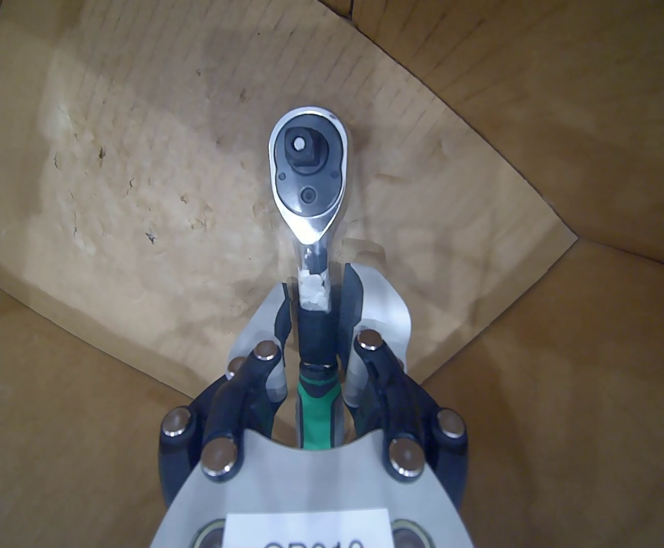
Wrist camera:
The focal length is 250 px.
### Find the distance between the ratchet wrench at [308, 171] and the camera. (in centimeters) Use a full sentence.
Looking through the camera, the ratchet wrench at [308, 171] is about 9 cm away.

### In this picture, how far from the camera is the spot at pixel [157, 156]? (in centimeters) Use a full sentence.
The spot at pixel [157, 156] lies at roughly 11 cm from the camera.

### How far is the spot at pixel [273, 233] from where the picture was taken? (in centimeters) Use a full sentence.
Relative to the camera, the spot at pixel [273, 233] sits at a depth of 12 cm.

### what is distance of the spot at pixel [453, 401] to the camera
(in centimeters) Use a full sentence.
Relative to the camera, the spot at pixel [453, 401] sits at a depth of 13 cm.

### Give me the depth of the spot at pixel [197, 375]. (in centimeters) Use a full sentence.
The z-distance from the camera to the spot at pixel [197, 375] is 15 cm.

### Does the spot at pixel [562, 223] lie beyond 30 cm of the camera?
Nope

### I want to know how far the spot at pixel [291, 29] is from the camera. (in centimeters) Use a full sentence.
The z-distance from the camera to the spot at pixel [291, 29] is 9 cm.

### Measure the straight-line distance from the ratchet wrench at [308, 171] to the spot at pixel [453, 401]. (in centimeters) Reply in plain English.
Straight-line distance, the ratchet wrench at [308, 171] to the spot at pixel [453, 401]: 13 cm.

